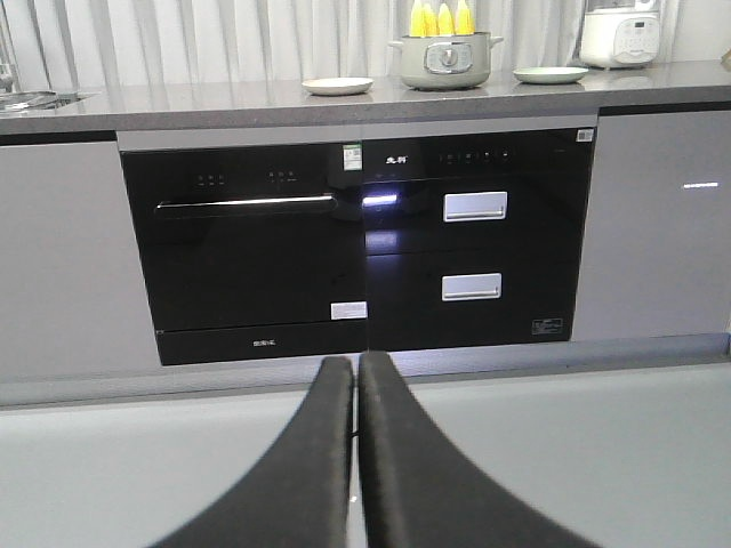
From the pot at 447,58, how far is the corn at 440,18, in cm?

23.8

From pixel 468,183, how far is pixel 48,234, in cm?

105.8

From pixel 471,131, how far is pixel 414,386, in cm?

74.1

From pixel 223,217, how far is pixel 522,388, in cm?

96.0

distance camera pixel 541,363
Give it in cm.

168.4

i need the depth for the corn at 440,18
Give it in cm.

157.7

